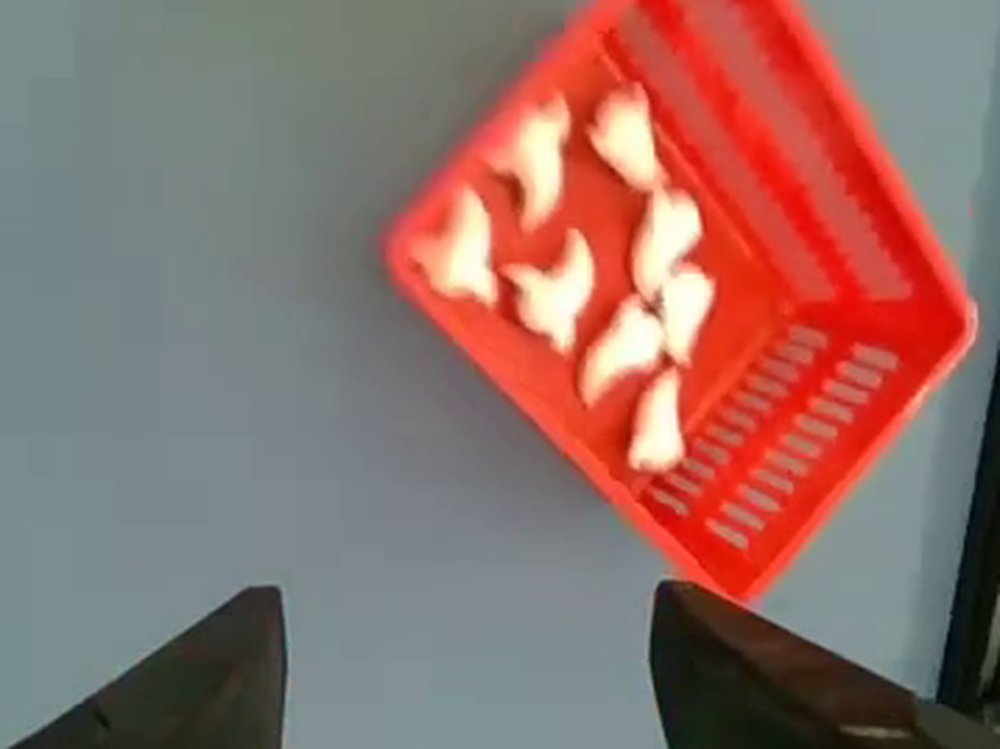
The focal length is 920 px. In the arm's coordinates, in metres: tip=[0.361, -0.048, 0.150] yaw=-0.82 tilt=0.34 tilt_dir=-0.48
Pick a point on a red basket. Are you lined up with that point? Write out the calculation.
Red basket: pixel (836, 336)
Where the gripper would land: (247, 426)
Offset right in the image ≈ 0.182 m
Offset up in the image ≈ 0.022 m
Image right, in the arm's axes = (cos(yaw), sin(yaw)) = (cos(-0.82), sin(-0.82)) = (0.682, -0.731)
Image up, in the arm's axes = (-sin(yaw), cos(yaw)) = (0.731, 0.682)
Move = offset right × image right + offset up × image up = 0.182 × (0.682, -0.731) + 0.022 × (0.731, 0.682) = (0.140, -0.118) m
Goal = tip + move = (0.361, -0.048) + (0.140, -0.118) = (0.501, -0.166) m
Length of the move = √(0.140² + (-0.118)²) = 0.183 m
Lined up (within 0.02 m)? 0.183 ≥ 0.02, so no
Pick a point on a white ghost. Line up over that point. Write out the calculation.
White ghost: pixel (557, 292)
Where the gripper would land: (247, 426)
Offset right in the image ≈ 0.088 m
Offset up in the image ≈ 0.036 m
Image right, in the arm's axes = (cos(yaw), sin(yaw)) = (cos(-0.82), sin(-0.82)) = (0.682, -0.731)
Image up, in the arm's axes = (-sin(yaw), cos(yaw)) = (0.731, 0.682)
Move = offset right × image right + offset up × image up = 0.088 × (0.682, -0.731) + 0.036 × (0.731, 0.682) = (0.086, -0.040) m
Goal = tip + move = (0.361, -0.048) + (0.086, -0.040) = (0.447, -0.088) m
Length of the move = √(0.086² + (-0.040)²) = 0.095 m
Lined up already (within 0.02 m)? 0.095 ≥ 0.02, so no
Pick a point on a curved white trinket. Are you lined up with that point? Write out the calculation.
Curved white trinket: pixel (532, 157)
Where the gripper would land: (247, 426)
Offset right in the image ≈ 0.075 m
Offset up in the image ≈ 0.071 m
Image right, in the arm's axes = (cos(yaw), sin(yaw)) = (cos(-0.82), sin(-0.82)) = (0.682, -0.731)
Image up, in the arm's axes = (-sin(yaw), cos(yaw)) = (0.731, 0.682)
Move = offset right × image right + offset up × image up = 0.075 × (0.682, -0.731) + 0.071 × (0.731, 0.682) = (0.103, -0.006) m
Goal = tip + move = (0.361, -0.048) + (0.103, -0.006) = (0.464, -0.054) m
Length of the move = √(0.103² + (-0.006)²) = 0.103 m
Lined up (within 0.02 m)? 0.103 ≥ 0.02, so no
